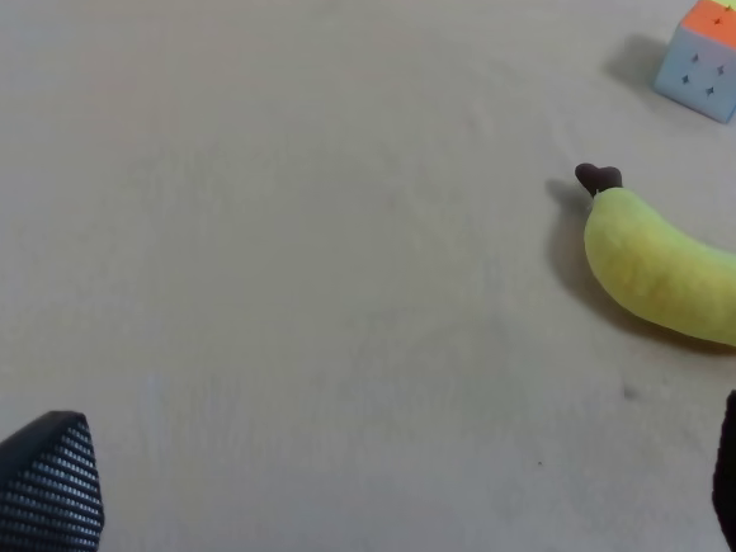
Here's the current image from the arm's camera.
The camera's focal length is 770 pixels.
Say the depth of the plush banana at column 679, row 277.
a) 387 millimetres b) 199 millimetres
a
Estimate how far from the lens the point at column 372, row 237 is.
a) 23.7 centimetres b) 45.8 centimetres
b
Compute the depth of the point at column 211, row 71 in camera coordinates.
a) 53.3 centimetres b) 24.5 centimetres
a
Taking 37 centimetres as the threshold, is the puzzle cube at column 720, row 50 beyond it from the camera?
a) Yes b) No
a
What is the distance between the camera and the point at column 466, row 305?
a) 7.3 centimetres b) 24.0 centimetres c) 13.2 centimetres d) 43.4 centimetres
d
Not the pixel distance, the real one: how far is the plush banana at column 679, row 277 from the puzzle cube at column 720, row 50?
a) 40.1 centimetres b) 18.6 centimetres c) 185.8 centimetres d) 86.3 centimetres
b
